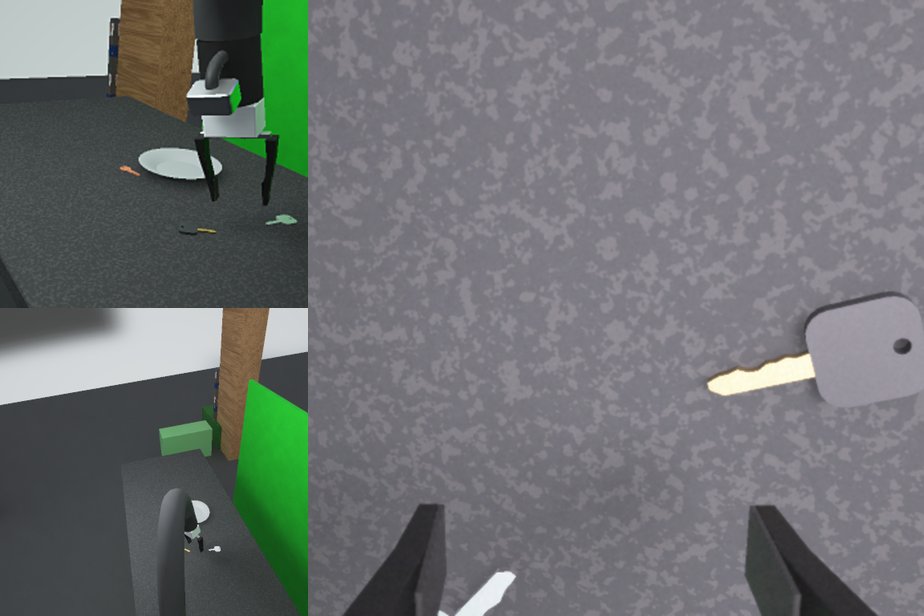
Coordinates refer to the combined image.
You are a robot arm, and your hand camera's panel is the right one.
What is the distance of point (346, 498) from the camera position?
0.227 meters

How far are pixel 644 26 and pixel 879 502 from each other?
0.423 feet

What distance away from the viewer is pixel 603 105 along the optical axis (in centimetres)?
18.2

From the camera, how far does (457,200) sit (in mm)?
193

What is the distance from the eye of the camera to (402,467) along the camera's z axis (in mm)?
221

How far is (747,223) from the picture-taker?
0.188 m

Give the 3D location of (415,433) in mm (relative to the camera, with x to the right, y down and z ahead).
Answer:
(-56, 35, 217)

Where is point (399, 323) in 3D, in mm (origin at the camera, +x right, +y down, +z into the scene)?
(-57, 4, 206)

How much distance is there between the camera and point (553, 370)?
0.675 feet

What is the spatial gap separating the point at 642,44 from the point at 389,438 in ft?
0.407

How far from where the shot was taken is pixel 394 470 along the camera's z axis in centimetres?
22.2

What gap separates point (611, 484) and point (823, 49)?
0.119m

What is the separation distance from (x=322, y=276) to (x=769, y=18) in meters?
0.125

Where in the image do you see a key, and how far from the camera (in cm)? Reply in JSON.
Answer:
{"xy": [849, 354], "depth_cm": 19.1}

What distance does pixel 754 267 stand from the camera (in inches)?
7.52
